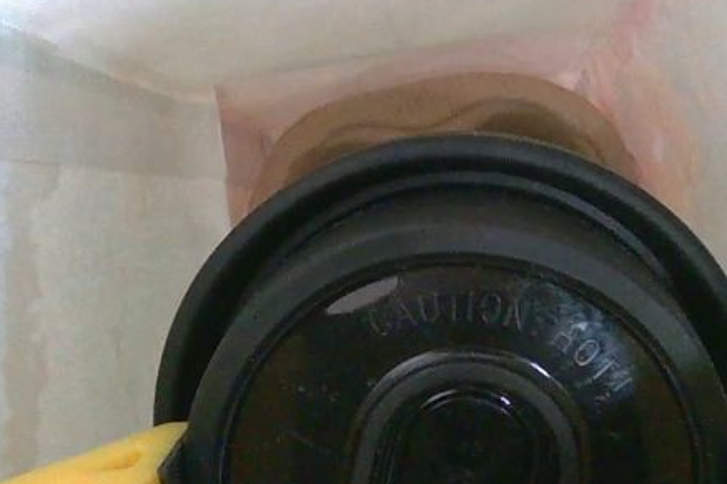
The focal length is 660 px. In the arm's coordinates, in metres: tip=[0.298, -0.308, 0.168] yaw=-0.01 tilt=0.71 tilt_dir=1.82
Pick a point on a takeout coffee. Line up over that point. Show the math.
Takeout coffee: pixel (464, 401)
Going straight down, the gripper lands at: (459, 458)
Offset right in the image ~ 0.004 m
Offset up in the image ~ 0.008 m
Image right, in the arm's axes = (cos(yaw), sin(yaw)) = (cos(-0.01), sin(-0.01)) = (1.000, -0.010)
Image up, in the arm's axes = (-sin(yaw), cos(yaw)) = (0.010, 1.000)
Move = offset right * image right + offset up * image up = 0.004 * (1.000, -0.010) + 0.008 * (0.010, 1.000) = (0.004, 0.008) m
New position = tip + move = (0.298, -0.308) + (0.004, 0.008) = (0.302, -0.300) m
Distance to move = sqrt(0.004**2 + 0.008**2) = 0.009 m
Lined up already (within 0.02 m)? 0.009 < 0.02, so yes
